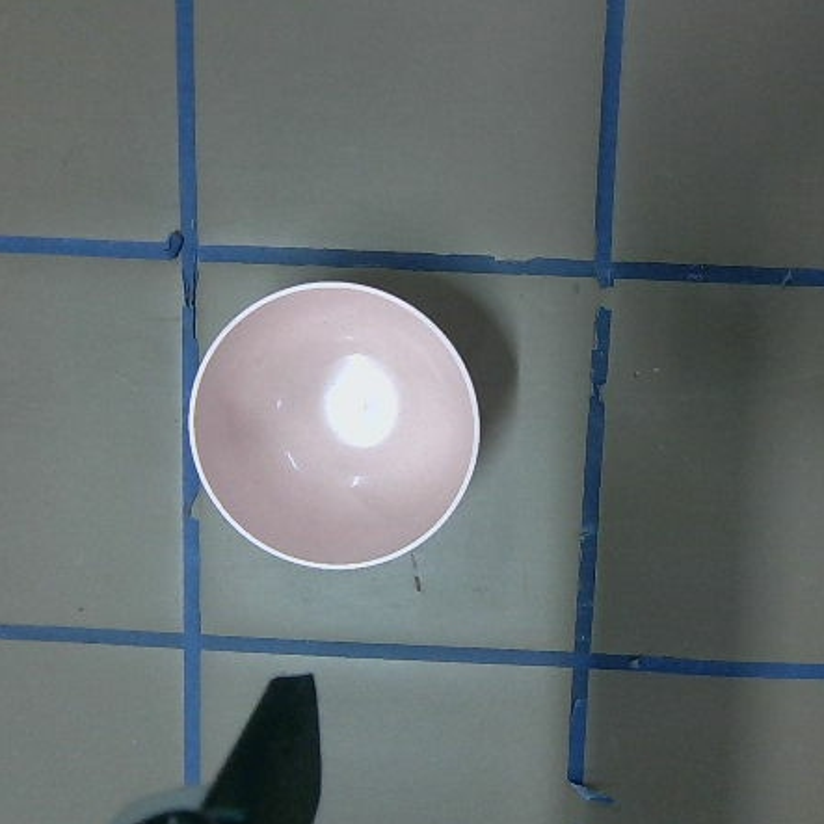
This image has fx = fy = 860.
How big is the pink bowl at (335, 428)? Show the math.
Physical size ≈ 15.2 cm
Opposite edges: (190, 425), (478, 425)
Size in pixels = 478 - 190 = 288 px
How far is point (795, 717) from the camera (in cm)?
53.1
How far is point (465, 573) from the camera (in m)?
0.523
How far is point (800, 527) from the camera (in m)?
0.514
